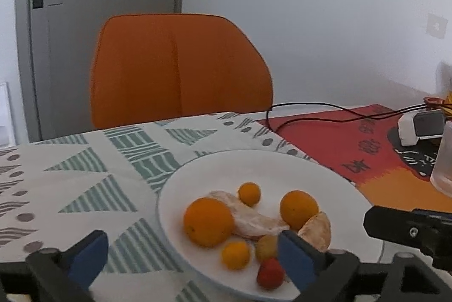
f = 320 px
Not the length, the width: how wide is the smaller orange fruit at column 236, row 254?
A gripper closing on the smaller orange fruit at column 236, row 254 needs an opening of about 23 millimetres.
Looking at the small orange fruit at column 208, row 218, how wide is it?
The width across the small orange fruit at column 208, row 218 works out to 40 millimetres.
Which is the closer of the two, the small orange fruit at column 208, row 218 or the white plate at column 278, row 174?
Of the two, the small orange fruit at column 208, row 218 and the white plate at column 278, row 174, the one nearest the camera is the small orange fruit.
